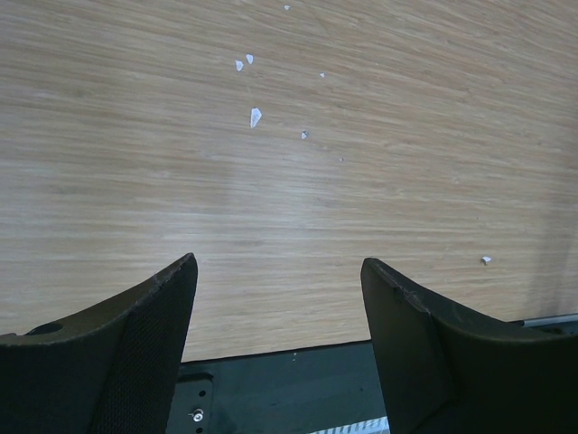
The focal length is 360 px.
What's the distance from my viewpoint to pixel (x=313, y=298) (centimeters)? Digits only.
35.9
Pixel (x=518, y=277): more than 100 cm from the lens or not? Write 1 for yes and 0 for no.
0
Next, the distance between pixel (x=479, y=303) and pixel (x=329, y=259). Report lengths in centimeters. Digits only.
24.7
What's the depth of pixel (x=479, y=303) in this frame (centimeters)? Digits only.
46.3
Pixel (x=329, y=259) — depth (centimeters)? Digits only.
35.5
